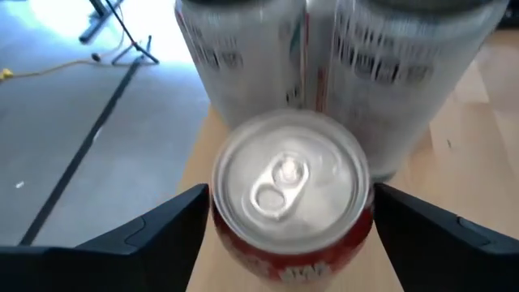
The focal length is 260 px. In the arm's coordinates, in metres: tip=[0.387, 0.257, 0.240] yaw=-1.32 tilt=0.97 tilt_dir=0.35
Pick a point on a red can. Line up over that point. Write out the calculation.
Red can: pixel (293, 195)
Going straight down, the gripper lands at: (286, 194)
Offset right in the image ≈ 0.003 m
Offset up in the image ≈ -0.011 m
Image right, in the arm's axes = (cos(yaw), sin(yaw)) = (cos(-1.32), sin(-1.32)) = (0.248, -0.969)
Image up, in the arm's axes = (-sin(yaw), cos(yaw)) = (0.969, 0.248)
Move = offset right × image right + offset up × image up = 0.003 × (0.248, -0.969) + (-0.011) × (0.969, 0.248) = (-0.010, -0.006) m
New position = tip + move = (0.387, 0.257) + (-0.010, -0.006) = (0.377, 0.251) m
Distance to move = √((-0.010)² + (-0.006)²) = 0.012 m
Lined up before the move (within 0.02 m)? 0.012 < 0.02, so yes
